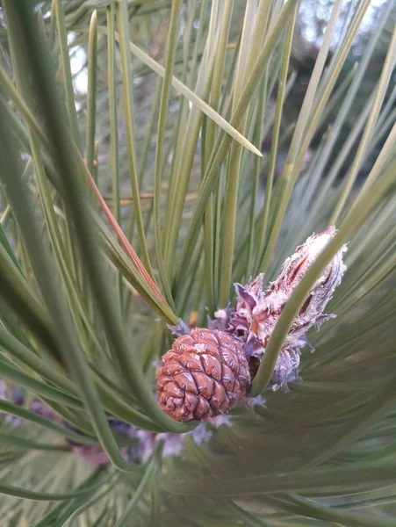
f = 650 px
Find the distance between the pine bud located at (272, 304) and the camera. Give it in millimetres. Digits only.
95
